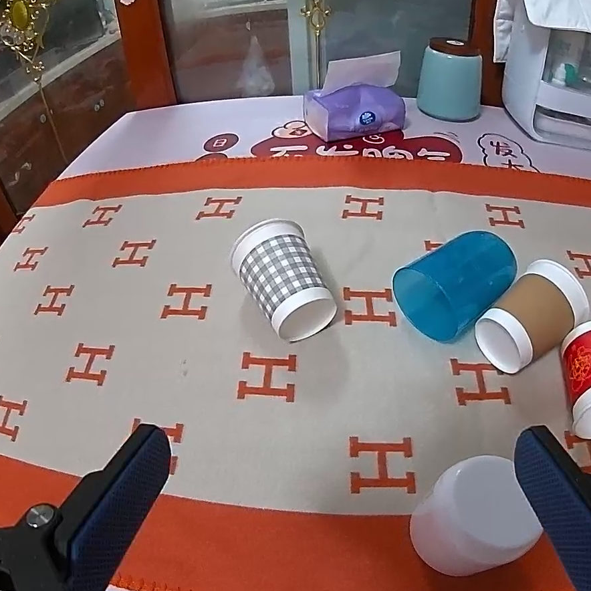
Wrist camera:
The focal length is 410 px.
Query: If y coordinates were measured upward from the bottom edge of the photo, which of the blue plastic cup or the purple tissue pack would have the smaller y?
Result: The blue plastic cup
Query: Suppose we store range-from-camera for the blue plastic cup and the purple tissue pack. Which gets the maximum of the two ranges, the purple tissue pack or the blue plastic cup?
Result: The purple tissue pack
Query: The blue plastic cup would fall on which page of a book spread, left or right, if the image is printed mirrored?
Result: Left
